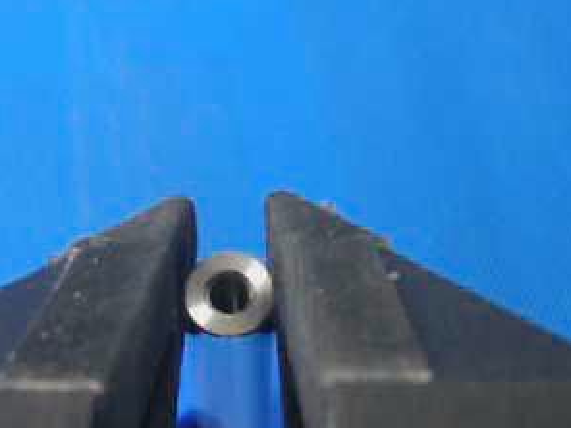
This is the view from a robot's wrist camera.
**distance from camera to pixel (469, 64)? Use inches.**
11.3in

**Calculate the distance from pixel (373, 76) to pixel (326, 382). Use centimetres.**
19.5cm

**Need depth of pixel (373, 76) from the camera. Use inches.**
11.2in

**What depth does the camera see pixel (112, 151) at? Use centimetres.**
26.8cm

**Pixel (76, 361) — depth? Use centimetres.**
9.9cm

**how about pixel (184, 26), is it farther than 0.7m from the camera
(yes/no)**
No

